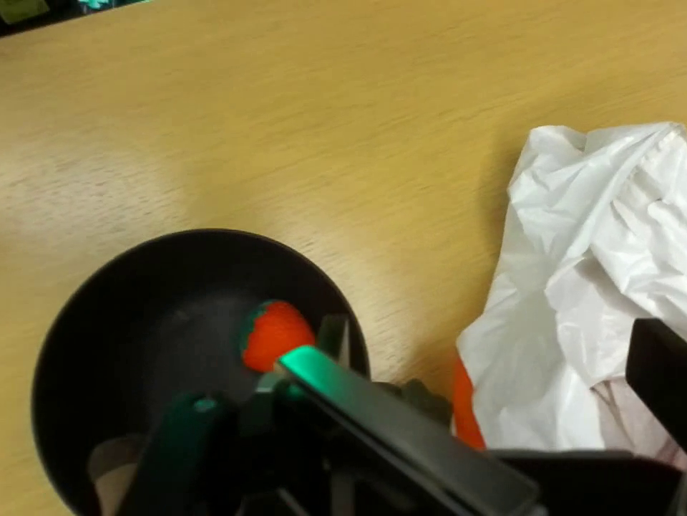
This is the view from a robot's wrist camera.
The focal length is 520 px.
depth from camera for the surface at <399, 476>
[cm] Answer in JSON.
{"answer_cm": 8.1}
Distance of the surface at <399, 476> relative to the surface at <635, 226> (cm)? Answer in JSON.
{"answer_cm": 35.0}
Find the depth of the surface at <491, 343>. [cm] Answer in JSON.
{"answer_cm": 31.1}
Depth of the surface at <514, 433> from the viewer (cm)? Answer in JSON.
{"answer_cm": 25.9}
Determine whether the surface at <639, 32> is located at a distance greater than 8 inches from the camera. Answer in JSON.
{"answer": true}
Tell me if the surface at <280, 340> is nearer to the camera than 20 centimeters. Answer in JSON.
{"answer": false}
